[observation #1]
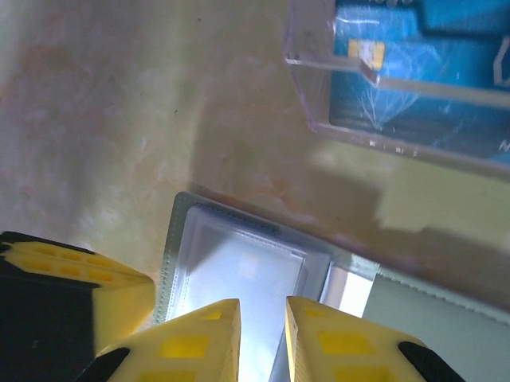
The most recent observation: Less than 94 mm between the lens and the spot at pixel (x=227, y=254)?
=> No.
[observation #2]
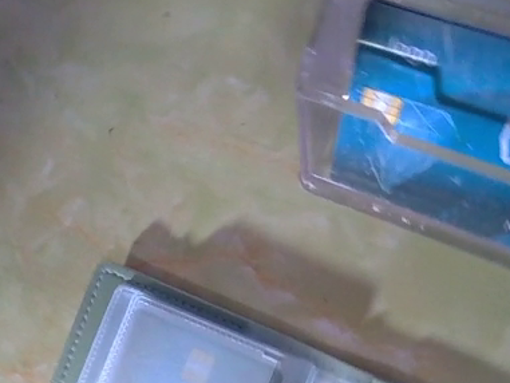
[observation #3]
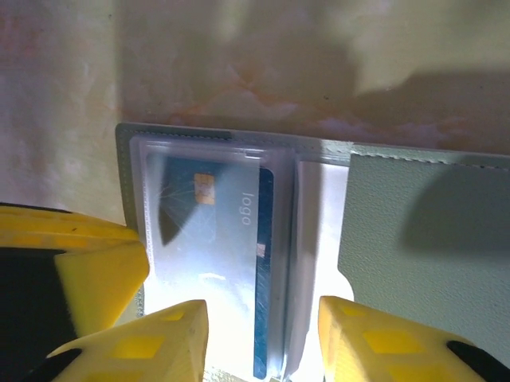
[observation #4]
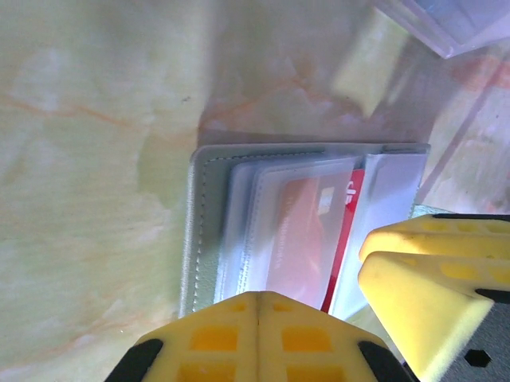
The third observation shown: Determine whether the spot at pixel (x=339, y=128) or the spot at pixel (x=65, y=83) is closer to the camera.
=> The spot at pixel (x=339, y=128).
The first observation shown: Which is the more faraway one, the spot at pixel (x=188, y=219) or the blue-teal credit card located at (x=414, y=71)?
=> The spot at pixel (x=188, y=219).
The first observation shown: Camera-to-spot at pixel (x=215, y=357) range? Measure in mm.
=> 60 mm.
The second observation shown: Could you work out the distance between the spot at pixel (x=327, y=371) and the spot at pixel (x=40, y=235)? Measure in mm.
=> 119 mm.
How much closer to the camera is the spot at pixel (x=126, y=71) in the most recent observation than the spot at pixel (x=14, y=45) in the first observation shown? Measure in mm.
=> 165 mm.
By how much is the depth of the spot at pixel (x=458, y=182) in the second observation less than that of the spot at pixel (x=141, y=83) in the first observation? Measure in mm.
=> 33 mm.
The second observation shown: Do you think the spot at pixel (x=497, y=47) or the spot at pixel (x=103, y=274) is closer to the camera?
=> The spot at pixel (x=497, y=47).
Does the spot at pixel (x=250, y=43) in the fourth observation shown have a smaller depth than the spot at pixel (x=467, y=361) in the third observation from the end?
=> Yes.
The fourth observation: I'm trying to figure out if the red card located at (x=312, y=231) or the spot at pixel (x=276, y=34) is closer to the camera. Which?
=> The spot at pixel (x=276, y=34).
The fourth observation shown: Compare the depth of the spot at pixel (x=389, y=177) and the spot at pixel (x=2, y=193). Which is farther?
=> The spot at pixel (x=389, y=177).
